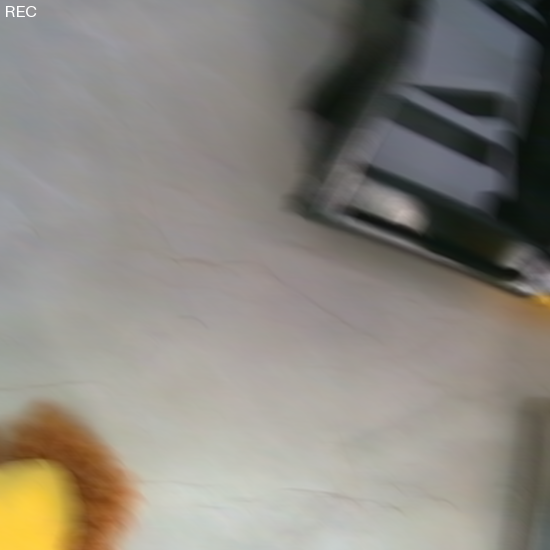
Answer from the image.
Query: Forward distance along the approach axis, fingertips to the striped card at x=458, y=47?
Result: 8.5 in
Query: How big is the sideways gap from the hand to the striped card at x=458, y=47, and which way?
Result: Right 2.2 in
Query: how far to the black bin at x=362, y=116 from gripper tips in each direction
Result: Right 0.2 in, up 1.6 in and forward 4.6 in
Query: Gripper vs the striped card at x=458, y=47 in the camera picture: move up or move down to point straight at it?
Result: Up
